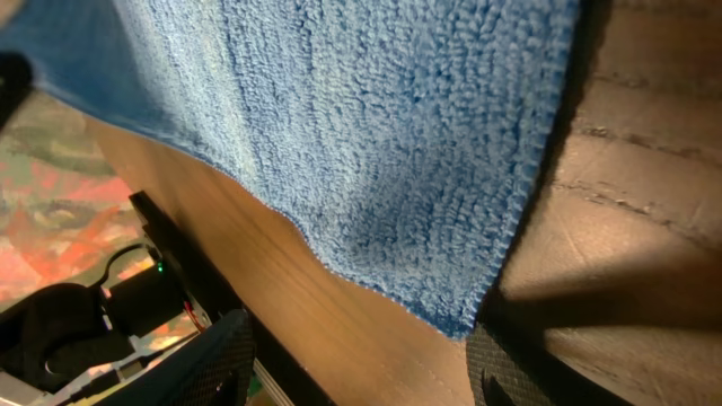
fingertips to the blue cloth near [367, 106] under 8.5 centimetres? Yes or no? Yes
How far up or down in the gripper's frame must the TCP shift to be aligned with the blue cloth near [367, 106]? Up by 5.6 centimetres
